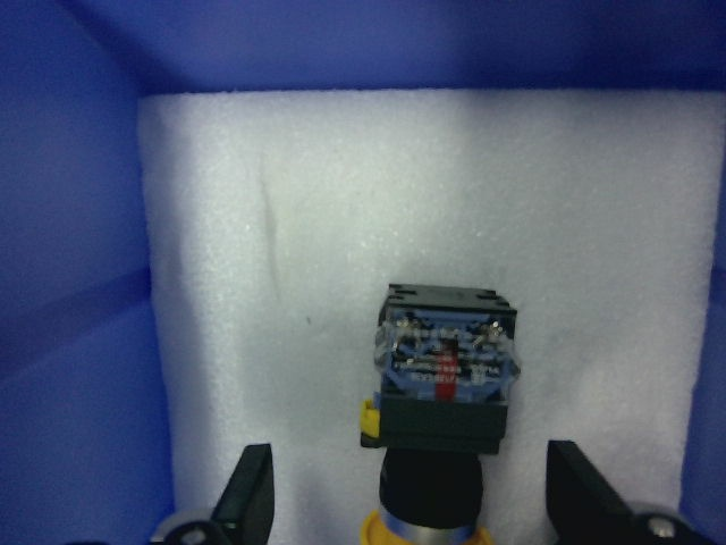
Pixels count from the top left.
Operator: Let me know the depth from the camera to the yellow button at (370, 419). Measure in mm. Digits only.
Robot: 152
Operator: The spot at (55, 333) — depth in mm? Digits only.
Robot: 134
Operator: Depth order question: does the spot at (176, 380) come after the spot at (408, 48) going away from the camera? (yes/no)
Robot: Yes
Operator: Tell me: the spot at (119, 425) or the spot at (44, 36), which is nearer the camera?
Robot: spot at (44, 36)
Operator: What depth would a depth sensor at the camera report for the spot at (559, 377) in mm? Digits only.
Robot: 178
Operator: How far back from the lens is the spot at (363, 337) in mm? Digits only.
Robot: 178
